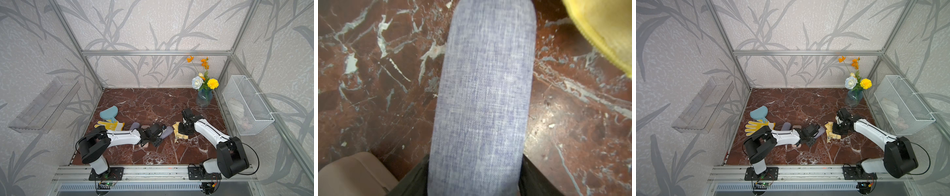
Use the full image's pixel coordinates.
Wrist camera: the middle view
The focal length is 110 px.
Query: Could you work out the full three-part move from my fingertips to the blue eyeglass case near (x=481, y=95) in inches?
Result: Right by 0.1 inches; up by 2.4 inches; back by 0.1 inches
